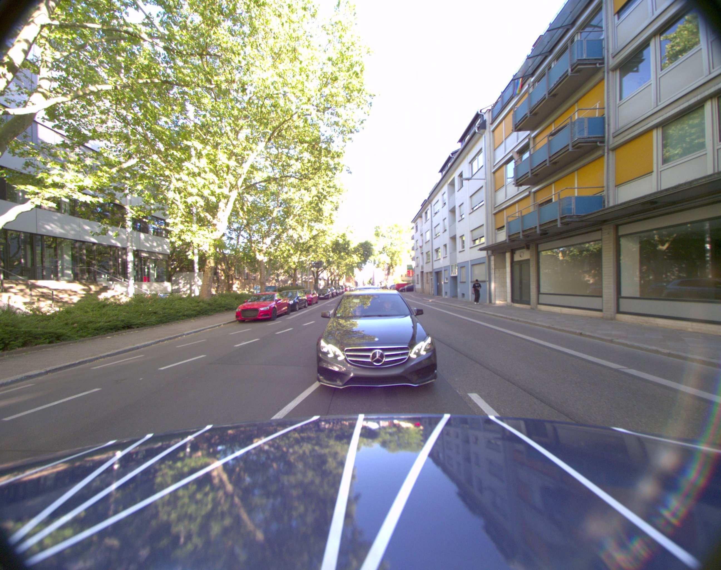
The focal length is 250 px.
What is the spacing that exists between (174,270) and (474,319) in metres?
37.6

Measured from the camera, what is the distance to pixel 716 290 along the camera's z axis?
14.6 meters

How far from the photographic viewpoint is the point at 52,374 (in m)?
5.43

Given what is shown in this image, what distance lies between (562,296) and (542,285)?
1580 millimetres

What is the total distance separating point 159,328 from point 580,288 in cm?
1967

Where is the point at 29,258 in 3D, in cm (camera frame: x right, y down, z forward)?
(-2233, -195, 1700)

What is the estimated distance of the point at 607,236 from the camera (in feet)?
29.5

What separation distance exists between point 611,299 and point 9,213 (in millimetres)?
18447

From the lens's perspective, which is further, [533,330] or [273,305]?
[273,305]

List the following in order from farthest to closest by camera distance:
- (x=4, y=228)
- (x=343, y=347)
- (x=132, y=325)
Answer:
(x=132, y=325) > (x=4, y=228) > (x=343, y=347)

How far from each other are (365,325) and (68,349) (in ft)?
29.8

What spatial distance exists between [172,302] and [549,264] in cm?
1925

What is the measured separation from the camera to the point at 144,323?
33.4 ft

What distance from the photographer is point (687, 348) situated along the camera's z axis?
5861 millimetres

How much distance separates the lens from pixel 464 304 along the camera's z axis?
18.6 metres

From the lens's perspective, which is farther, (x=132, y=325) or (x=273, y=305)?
(x=273, y=305)

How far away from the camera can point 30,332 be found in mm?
6754

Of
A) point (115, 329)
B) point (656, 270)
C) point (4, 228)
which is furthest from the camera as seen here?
point (656, 270)

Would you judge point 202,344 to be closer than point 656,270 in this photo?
Yes

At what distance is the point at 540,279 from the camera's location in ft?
41.5

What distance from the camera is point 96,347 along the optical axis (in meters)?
7.65

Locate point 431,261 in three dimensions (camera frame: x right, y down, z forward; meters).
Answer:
(9.16, -3.47, 33.33)

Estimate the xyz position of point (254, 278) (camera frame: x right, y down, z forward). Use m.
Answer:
(-23.22, -2.05, 54.82)
